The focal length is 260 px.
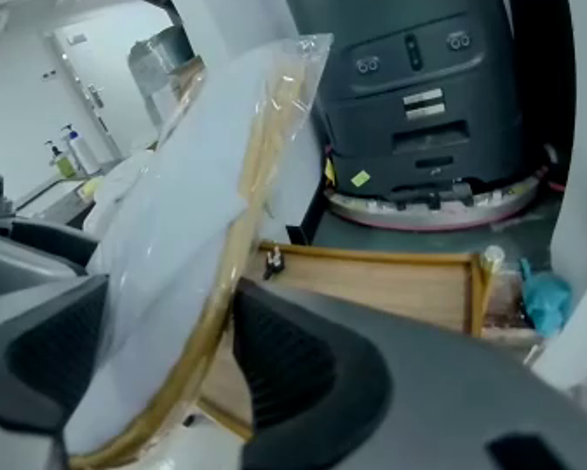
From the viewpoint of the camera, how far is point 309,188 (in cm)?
103.4

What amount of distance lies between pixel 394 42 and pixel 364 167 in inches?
14.52

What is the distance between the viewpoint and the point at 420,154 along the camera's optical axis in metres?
0.759

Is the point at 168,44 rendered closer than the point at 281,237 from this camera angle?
No

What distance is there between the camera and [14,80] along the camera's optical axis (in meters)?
1.392

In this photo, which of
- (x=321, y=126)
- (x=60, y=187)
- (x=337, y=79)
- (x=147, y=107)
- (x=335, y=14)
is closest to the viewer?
(x=335, y=14)

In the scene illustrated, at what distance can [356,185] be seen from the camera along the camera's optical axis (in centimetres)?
91.0

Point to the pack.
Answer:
[204,180]

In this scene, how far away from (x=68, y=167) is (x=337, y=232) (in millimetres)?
1154

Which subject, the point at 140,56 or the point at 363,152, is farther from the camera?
the point at 140,56

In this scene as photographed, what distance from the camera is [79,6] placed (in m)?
1.740

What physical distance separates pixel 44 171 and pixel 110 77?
1.566 m

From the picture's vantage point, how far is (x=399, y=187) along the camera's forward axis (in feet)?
2.797

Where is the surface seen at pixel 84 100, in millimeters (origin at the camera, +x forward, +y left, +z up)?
(2166, 2412, 1555)

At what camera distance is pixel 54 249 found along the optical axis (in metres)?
0.144

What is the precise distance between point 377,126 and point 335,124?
129 millimetres

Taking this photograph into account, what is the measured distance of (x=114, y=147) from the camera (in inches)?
103.33

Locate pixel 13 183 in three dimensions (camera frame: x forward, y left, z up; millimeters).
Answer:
(1656, 2798, 342)
